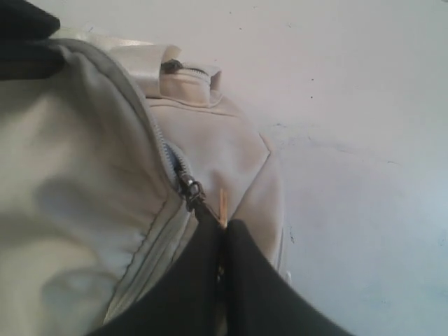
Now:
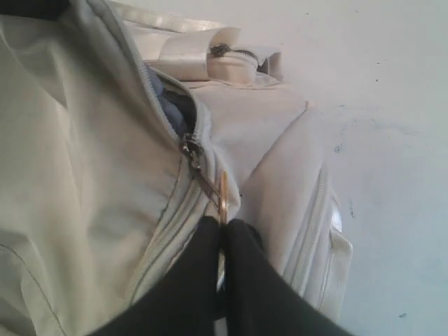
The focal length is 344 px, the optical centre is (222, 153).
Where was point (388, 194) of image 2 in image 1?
[328, 214]
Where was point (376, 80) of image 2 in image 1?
[311, 97]
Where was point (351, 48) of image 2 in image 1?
[285, 64]
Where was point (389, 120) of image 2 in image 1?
[325, 138]
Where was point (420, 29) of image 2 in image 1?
[351, 44]
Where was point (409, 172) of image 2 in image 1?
[347, 191]
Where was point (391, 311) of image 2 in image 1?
out of view
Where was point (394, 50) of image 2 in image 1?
[327, 65]
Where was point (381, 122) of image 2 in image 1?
[318, 139]
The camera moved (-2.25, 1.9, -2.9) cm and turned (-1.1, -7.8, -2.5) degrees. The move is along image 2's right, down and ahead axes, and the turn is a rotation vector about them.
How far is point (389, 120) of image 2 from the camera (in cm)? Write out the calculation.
Same point in image 1: (325, 138)
Lens distortion: small
Corrected for the turn = (325, 138) rotated by (1.1, 7.8, 2.5) degrees = (379, 136)
Shift in y = 136 - 120 = 16 px
Pixels from centre = 136 - 153 = -17 px
Depth = (focal length × move down - pixels from centre × move ahead) / shift = (344 × 1.9 - (-17) × (-2.9)) / 16 = (653.6 - 49.3) / 16 = 604.3 / 16 = 37.8 cm
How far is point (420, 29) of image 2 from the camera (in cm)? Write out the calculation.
Same point in image 1: (351, 44)
Lens distortion: small
Corrected for the turn = (351, 44) rotated by (1.1, 7.8, 2.5) degrees = (414, 37)
Shift in y = 37 - 29 = 8 px, too small to triangulate
Estimated depth ≈ 41.8 cm
